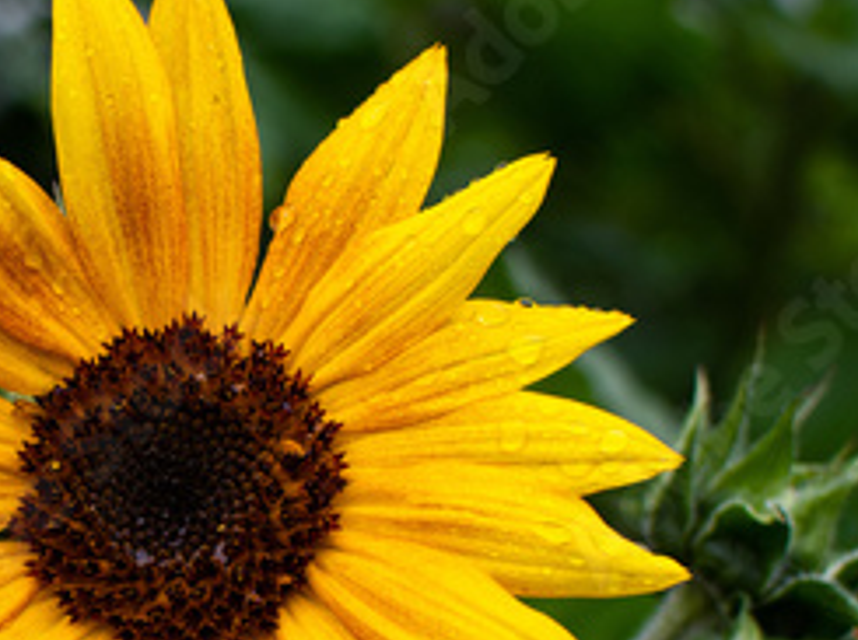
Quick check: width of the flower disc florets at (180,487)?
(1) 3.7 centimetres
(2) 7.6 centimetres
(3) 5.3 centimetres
(1)
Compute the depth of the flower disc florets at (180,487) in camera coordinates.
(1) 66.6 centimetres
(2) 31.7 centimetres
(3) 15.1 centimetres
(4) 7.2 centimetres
(2)
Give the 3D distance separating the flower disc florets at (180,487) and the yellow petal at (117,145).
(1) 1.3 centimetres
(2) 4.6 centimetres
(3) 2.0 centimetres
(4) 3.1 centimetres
(2)
